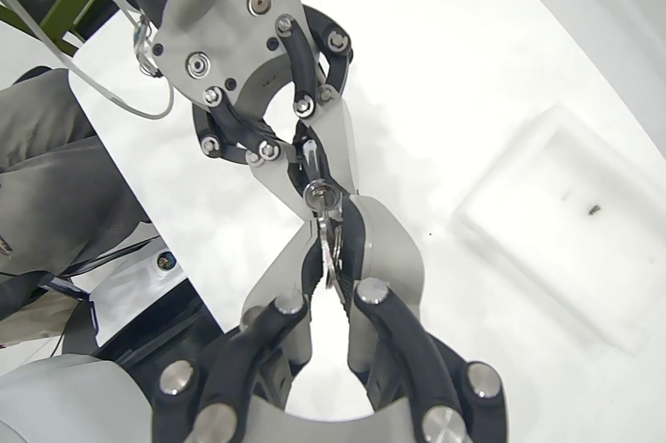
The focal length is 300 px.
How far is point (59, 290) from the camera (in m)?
0.643
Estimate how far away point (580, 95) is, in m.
0.363
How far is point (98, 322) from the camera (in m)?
0.742
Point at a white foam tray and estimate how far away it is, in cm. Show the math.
Position in the image: (588, 228)
Edges: (530, 297), (639, 167)
Size in the image = √((639 − 530)² + (297 − 167)²) = 170 px
Physical size ≈ 19.1 cm
Depth = focal length × physical size / size in the image = 300 × 19.1 / 170 = 33.7 cm
